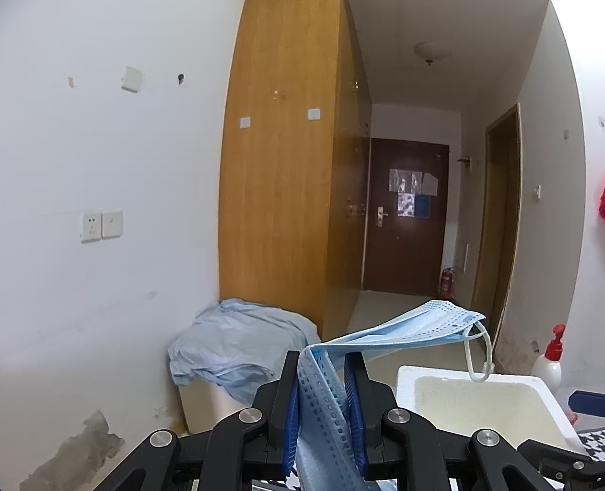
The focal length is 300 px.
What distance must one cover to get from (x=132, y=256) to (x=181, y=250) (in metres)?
0.305

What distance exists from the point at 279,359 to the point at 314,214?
26.64 inches

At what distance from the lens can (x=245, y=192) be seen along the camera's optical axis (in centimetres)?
147.2

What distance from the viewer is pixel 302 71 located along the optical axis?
4.329ft

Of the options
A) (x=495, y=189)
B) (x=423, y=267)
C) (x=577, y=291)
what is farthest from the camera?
(x=423, y=267)

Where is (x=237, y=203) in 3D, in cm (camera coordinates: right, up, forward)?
(-33.7, 22.1, 149.1)

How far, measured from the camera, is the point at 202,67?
1.182 metres

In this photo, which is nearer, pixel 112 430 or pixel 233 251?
pixel 112 430

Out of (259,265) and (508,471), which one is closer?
(508,471)

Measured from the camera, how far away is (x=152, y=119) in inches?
38.00

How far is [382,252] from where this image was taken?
377.7cm

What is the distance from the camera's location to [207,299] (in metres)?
1.454

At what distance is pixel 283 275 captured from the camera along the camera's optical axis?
146.7 centimetres

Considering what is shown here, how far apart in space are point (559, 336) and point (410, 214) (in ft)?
11.612

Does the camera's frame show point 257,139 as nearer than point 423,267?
Yes

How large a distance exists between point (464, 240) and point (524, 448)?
3.447m

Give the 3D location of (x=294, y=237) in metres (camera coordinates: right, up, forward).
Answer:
(-0.038, 0.039, 1.427)

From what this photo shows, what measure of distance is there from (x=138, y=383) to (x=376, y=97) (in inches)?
149.17

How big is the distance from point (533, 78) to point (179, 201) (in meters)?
2.264

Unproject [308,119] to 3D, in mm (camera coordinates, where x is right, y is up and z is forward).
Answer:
(19, 617, 1344)

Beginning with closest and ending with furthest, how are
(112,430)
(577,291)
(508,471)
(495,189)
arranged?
(508,471) < (112,430) < (577,291) < (495,189)

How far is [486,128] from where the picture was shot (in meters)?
2.369

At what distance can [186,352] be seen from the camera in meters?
1.088
